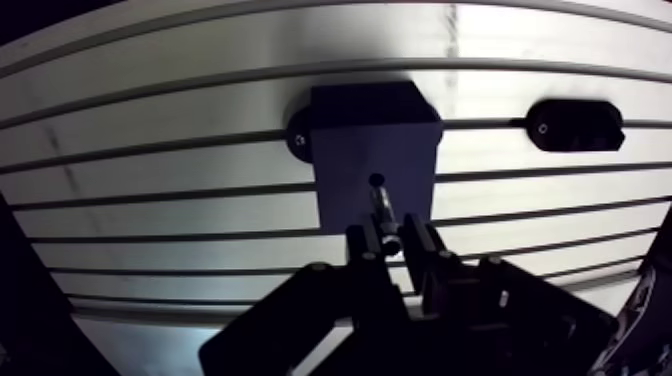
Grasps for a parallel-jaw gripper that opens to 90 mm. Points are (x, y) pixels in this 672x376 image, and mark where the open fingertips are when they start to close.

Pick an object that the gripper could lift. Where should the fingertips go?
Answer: [[565, 156], [577, 85]]

